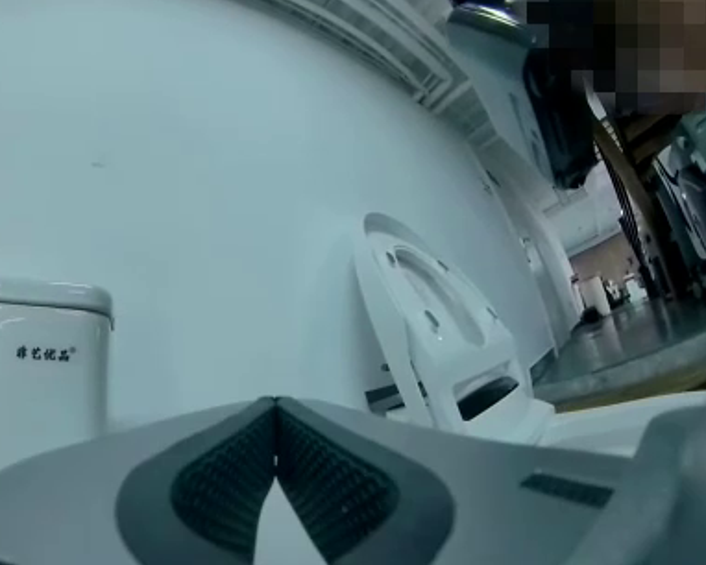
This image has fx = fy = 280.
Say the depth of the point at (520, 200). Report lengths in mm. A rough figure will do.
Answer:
Roughly 3361 mm
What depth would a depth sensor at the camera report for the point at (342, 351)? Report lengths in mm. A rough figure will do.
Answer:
Roughly 611 mm
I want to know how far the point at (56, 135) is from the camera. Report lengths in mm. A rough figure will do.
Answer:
Roughly 288 mm
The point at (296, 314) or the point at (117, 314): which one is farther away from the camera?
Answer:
The point at (296, 314)
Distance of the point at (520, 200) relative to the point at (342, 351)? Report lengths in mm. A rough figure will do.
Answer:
Roughly 3660 mm
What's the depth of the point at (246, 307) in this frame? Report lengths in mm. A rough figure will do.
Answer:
Roughly 483 mm
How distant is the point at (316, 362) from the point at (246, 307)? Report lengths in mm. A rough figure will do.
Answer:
Roughly 182 mm
